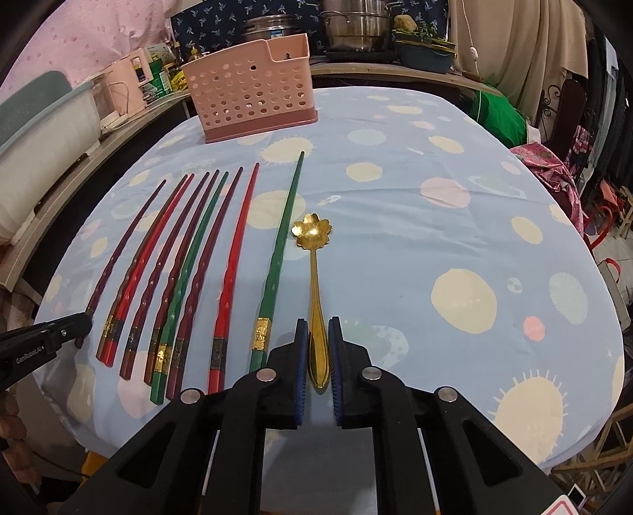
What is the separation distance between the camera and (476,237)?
0.528 ft

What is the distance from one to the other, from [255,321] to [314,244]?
0.07 meters

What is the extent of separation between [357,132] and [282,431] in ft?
1.05

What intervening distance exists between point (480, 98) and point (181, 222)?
1.08 m

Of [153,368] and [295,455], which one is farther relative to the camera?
[153,368]

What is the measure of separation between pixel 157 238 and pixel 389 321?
215 millimetres

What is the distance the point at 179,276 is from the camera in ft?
0.56

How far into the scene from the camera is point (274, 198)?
0.702 feet

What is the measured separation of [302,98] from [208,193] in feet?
0.65

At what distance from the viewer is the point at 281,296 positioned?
0.15m

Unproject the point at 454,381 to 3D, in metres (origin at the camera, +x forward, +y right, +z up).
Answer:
(0.103, 0.072, -0.064)

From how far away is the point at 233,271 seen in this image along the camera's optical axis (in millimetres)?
163

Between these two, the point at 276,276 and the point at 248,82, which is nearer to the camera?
the point at 276,276

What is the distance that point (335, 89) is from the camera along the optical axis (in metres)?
0.48

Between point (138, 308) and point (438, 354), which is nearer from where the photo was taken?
point (438, 354)

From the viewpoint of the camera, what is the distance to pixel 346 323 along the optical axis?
133mm

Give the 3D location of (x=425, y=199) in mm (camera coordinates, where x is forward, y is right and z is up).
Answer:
(192, 92, 50)

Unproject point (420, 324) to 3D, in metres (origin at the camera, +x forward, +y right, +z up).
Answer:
(0.126, 0.059, -0.038)

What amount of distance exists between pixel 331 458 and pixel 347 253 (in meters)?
0.12

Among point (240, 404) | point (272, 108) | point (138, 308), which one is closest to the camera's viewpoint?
point (240, 404)

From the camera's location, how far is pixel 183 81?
781 mm

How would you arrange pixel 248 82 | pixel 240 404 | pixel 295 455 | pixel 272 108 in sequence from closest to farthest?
pixel 240 404, pixel 295 455, pixel 248 82, pixel 272 108

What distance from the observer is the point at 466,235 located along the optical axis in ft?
0.53
